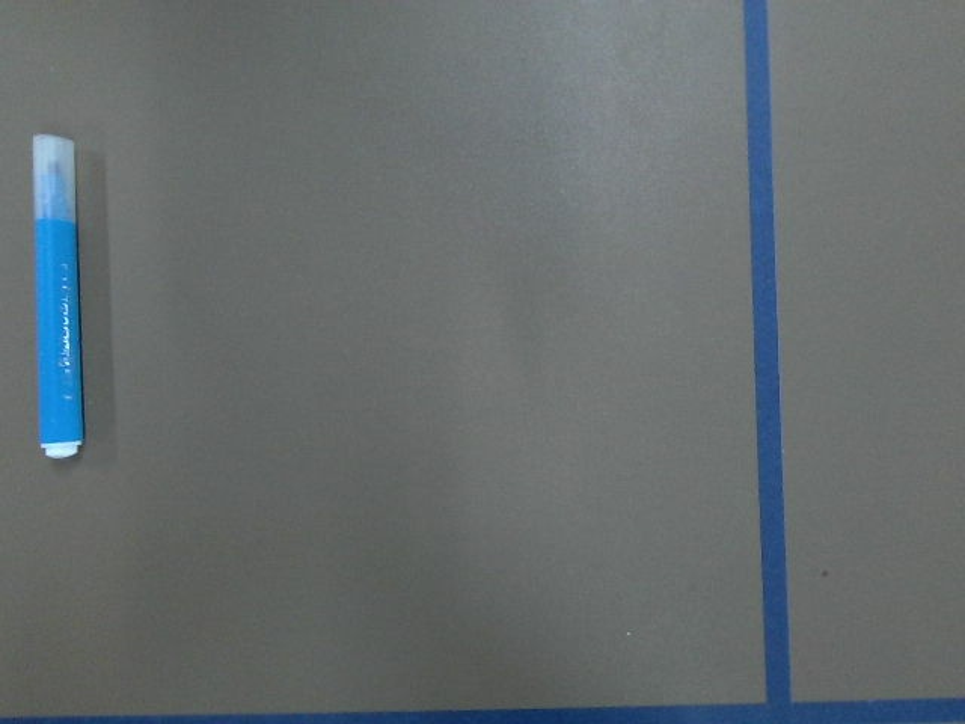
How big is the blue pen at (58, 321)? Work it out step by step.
Physical size ≈ 13.4 cm
Edges: (54, 136), (62, 457)
Size in pixels = sqrt((62 - 54)^2 + (457 - 136)^2) = 321 px
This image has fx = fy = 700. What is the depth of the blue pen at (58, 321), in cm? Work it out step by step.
Depth = focal length * physical size / size in pixels = 700 * 13.4 / 321 = 29.2 cm
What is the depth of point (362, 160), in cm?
29.9
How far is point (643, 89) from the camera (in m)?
0.299
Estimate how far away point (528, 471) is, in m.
0.292
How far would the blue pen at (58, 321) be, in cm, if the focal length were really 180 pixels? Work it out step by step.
Depth = focal length * physical size / size in pixels = 180 * 13.4 / 321 = 7.5 cm
